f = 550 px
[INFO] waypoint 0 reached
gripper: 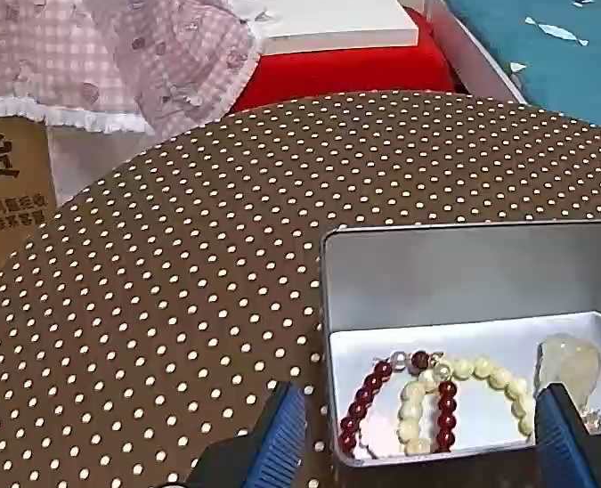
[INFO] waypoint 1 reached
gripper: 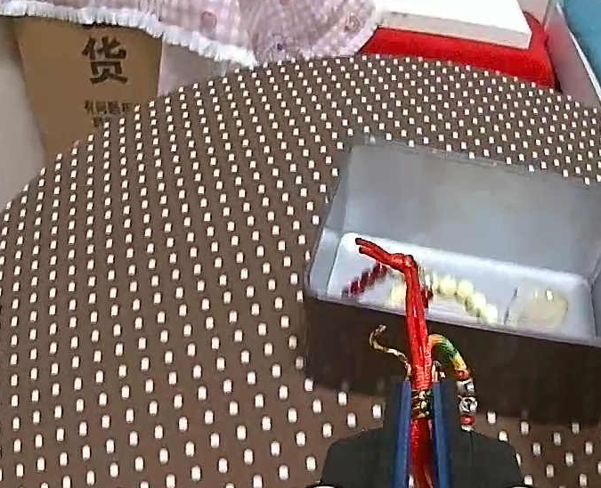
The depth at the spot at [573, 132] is 15 in.
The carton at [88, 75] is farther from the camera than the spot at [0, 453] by 32 in.
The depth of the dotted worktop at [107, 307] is 11 in.
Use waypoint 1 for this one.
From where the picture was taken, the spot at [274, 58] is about 50 in away.
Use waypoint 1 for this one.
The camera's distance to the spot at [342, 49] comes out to 49 in.
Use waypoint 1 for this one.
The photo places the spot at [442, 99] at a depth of 16 in.
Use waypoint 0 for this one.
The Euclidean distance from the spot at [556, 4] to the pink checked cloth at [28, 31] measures 50 in.
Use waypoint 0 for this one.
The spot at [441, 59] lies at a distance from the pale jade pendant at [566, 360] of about 46 in.
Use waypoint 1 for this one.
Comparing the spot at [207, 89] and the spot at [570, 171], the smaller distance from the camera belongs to the spot at [570, 171].
